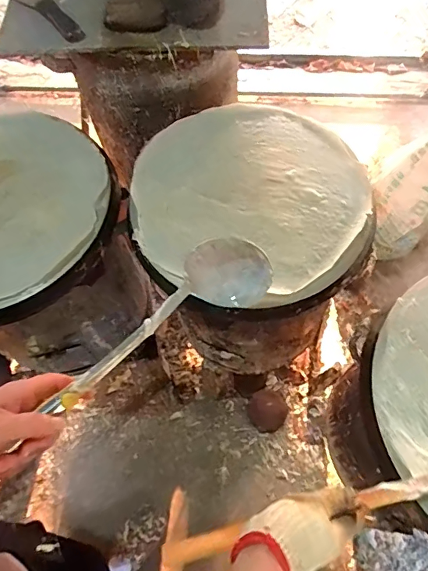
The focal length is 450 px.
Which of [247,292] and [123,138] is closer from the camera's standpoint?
[247,292]

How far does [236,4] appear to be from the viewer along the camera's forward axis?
81.3 centimetres

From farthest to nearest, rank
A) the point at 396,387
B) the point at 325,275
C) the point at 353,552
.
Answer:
1. the point at 353,552
2. the point at 325,275
3. the point at 396,387

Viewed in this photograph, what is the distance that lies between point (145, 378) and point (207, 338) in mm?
562

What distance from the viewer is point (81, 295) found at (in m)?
0.869

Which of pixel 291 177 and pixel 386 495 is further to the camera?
pixel 291 177

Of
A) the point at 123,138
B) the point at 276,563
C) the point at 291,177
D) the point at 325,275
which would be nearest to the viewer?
the point at 276,563

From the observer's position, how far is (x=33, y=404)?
43.7cm

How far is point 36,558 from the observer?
1.655 feet

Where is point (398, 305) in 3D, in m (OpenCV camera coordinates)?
(0.270, 0.029, 0.646)

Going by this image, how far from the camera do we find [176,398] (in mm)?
1446

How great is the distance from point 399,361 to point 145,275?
0.836 m

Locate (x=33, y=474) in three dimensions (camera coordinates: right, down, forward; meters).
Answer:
(-0.516, 0.539, 1.389)

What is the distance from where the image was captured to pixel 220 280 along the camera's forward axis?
524mm

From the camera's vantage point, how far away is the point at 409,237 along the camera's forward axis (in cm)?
136.1

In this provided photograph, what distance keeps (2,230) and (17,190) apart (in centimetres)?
8.0

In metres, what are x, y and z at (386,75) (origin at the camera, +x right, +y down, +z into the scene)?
(0.841, -1.024, 2.061)

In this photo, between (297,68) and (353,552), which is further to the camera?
(297,68)

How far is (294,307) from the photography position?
0.668 meters

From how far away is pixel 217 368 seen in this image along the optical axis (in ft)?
3.717

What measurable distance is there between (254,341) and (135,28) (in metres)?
0.621

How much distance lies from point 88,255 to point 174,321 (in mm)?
831

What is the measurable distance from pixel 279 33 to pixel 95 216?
2239 mm
